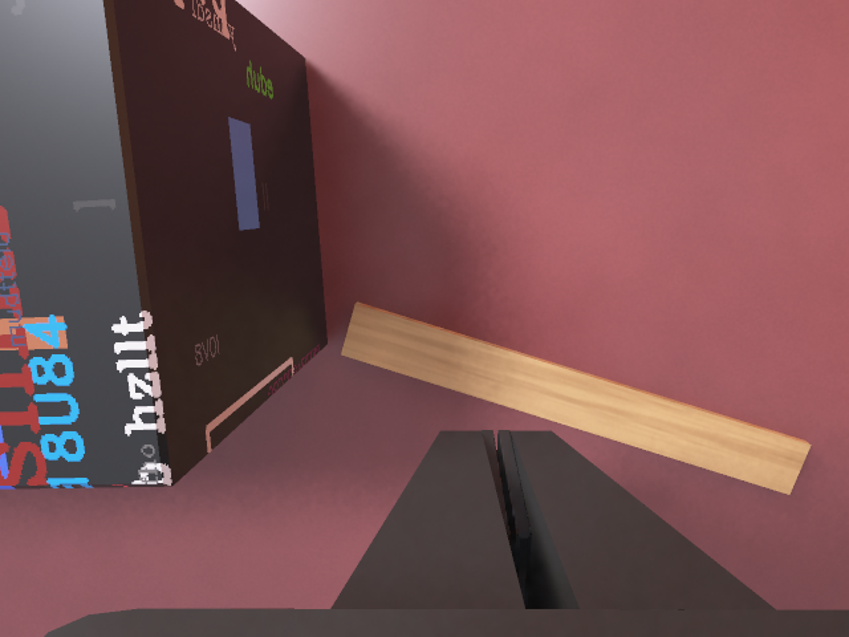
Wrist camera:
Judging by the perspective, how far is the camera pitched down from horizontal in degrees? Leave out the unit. 79
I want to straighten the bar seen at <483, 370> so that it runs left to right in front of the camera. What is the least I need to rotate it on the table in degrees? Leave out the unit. 17
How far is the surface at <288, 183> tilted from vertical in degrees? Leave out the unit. 0
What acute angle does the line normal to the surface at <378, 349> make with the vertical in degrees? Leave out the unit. 0
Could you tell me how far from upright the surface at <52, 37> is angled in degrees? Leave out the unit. 90
